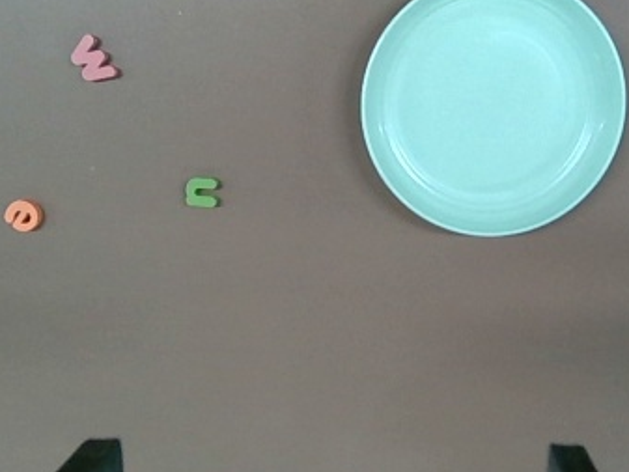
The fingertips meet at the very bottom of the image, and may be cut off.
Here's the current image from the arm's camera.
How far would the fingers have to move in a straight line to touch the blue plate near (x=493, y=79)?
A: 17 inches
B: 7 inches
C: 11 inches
A: 17 inches
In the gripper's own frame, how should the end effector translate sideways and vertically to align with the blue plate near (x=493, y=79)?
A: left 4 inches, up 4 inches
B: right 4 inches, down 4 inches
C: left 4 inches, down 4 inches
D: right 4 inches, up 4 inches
D: right 4 inches, up 4 inches
